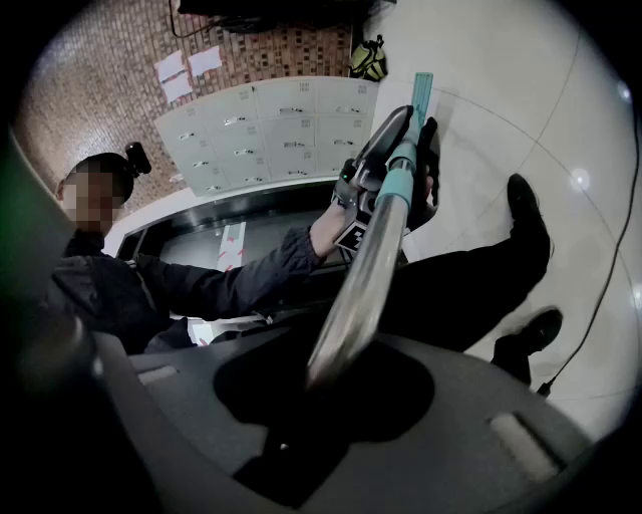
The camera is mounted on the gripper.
Can you tell how far the spot at pixel (317, 164) is from the camera? (in m)
=> ~1.33 m
Compute the norm of the vector from the spot at pixel (261, 200) to the spot at pixel (211, 214). (in m)
=> ~0.59 m
what depth is the spot at pixel (249, 125) at
(in m)
=> ~0.91 m
In three-dimensional space, how far apart are the spot at pixel (255, 217) and the spot at pixel (317, 164)? (in m)
=> ~0.82 m
Depth estimate for the spot at pixel (212, 220), please. (in m)
=> ~1.43 m
Distance of the spot at pixel (211, 214) from the lens? (in m)
=> ~1.37 m
What is the distance between the camera and the spot at pixel (255, 217)? (in m)
=> ~1.48 m
How far away from the viewer does the spot at pixel (238, 225) sit? (in m)
=> ~1.44 m
